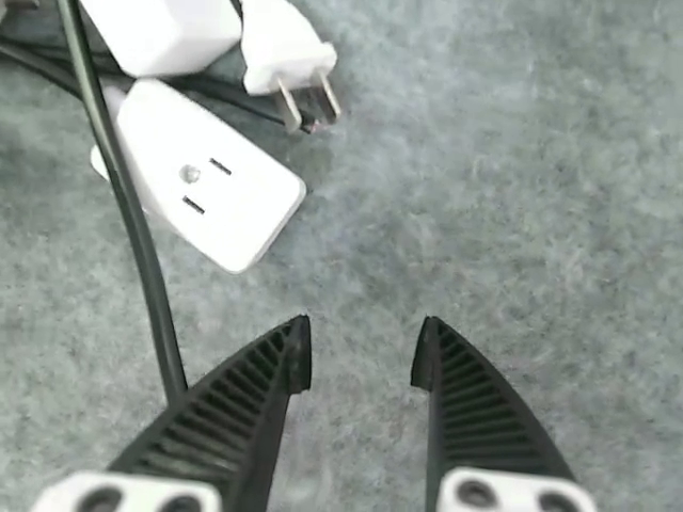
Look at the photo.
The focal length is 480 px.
Input: Is it point 195,397 or the grey felt tabletop seen at 512,160 that's farther from the camera?
Output: Looks like the grey felt tabletop seen at 512,160.
Input: what is distance of point 534,426 to the camera
No need to be exact.
Output: Looks like 4 inches.
Input: Is point 233,365 less than 2 inches away from where the picture was taken? Return a boolean.
Output: False
Input: Figure out whether point 565,347 or point 483,415 is nearer the camera.
Output: Closer: point 483,415
Input: Estimate how far from the lens point 237,186 is. No need to be exact.
Output: Approximately 5 inches.
